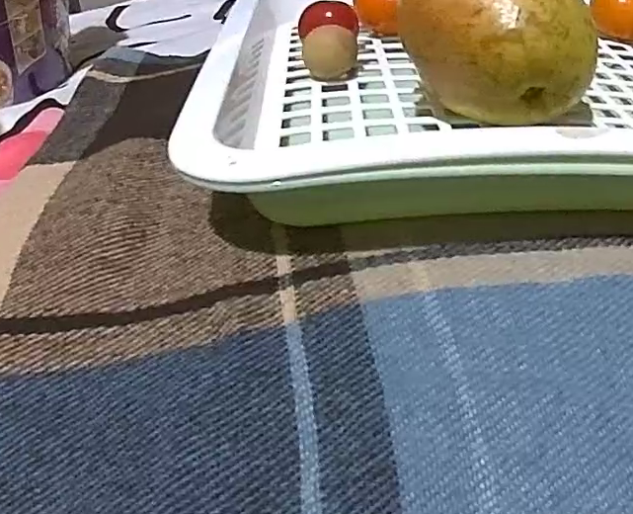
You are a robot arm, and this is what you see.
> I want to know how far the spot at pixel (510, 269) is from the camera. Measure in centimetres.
Approx. 17.0 centimetres
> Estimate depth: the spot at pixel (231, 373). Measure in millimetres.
Approx. 150 millimetres
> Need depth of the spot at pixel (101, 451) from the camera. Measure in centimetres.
Approx. 13.5 centimetres
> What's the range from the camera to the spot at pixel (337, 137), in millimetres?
Approx. 222 millimetres
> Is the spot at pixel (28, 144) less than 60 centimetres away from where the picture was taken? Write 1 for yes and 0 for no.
1
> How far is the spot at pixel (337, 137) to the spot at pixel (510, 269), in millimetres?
Approx. 86 millimetres
